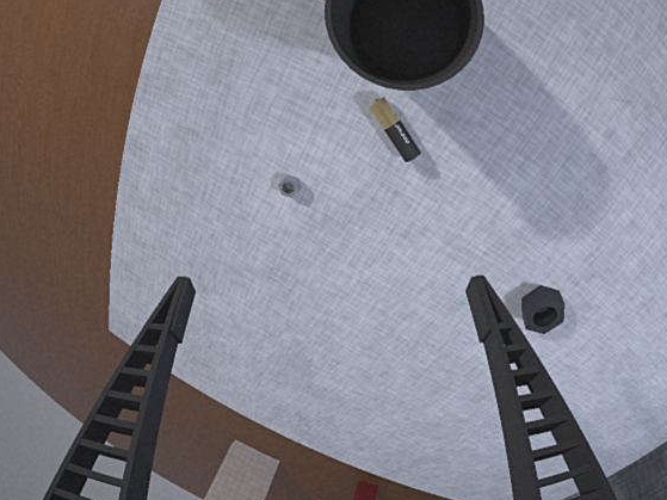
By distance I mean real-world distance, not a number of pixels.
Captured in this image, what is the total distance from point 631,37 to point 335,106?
243mm

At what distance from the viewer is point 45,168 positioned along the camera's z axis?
1.28 m

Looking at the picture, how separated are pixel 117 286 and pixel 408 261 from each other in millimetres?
388

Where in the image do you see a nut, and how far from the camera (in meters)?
[286, 190], 0.301 meters

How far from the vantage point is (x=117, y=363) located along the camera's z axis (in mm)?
1980

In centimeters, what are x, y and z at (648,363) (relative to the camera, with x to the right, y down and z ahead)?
(38.2, 14.1, 30.8)

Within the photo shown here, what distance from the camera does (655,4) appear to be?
0.15m

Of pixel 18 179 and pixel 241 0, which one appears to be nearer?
pixel 241 0

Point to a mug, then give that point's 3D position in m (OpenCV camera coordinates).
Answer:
[400, 16], at (0.047, -0.160, 0.210)

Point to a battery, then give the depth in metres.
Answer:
[394, 129], 0.245 metres

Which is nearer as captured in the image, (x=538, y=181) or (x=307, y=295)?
(x=538, y=181)

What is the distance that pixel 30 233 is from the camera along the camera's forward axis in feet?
5.15

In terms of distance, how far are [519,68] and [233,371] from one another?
0.47m

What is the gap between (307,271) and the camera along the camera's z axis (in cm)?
34.5

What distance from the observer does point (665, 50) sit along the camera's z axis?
0.16 metres

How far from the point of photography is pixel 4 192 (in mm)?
1474

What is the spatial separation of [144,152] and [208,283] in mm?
159

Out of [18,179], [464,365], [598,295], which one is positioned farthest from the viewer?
[18,179]

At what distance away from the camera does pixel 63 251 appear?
1.54 metres

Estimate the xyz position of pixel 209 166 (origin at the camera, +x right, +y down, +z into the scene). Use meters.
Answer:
(-0.113, -0.076, 0.310)
